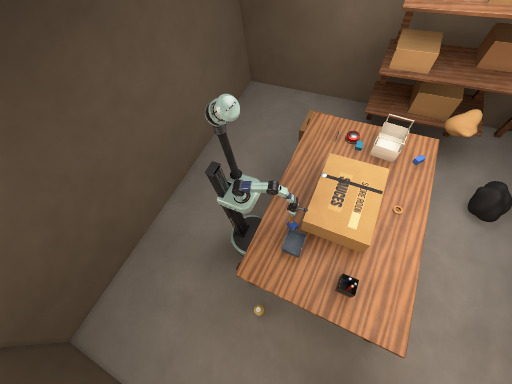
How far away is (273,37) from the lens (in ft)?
10.042

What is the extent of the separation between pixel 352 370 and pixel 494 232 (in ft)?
6.152

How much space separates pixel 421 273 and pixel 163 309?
2.451 metres

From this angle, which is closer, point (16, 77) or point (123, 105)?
point (16, 77)

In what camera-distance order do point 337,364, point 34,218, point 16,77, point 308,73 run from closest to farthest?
point 16,77, point 34,218, point 337,364, point 308,73

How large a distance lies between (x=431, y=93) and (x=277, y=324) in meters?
2.553

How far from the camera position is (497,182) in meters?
2.242

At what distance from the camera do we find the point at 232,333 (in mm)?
2089

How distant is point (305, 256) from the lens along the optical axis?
1.637 m

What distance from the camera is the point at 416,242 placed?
159.3cm

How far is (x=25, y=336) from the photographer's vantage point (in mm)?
1828

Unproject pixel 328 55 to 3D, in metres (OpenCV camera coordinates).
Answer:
(0.917, -1.726, 2.946)

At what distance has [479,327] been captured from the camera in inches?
74.65

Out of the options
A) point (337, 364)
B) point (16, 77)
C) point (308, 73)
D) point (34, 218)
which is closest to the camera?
point (16, 77)

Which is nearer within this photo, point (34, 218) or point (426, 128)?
point (34, 218)

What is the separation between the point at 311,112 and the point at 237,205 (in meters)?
2.014

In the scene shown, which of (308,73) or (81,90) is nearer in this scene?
(81,90)

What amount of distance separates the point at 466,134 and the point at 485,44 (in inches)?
33.54

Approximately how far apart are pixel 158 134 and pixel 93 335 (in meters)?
2.041

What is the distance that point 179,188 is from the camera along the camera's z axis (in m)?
2.937

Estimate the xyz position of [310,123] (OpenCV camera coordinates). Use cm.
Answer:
(52.4, -65.9, 224.1)

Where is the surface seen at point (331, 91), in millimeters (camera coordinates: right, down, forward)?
(1084, -1443, 3344)

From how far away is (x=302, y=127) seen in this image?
2893 mm
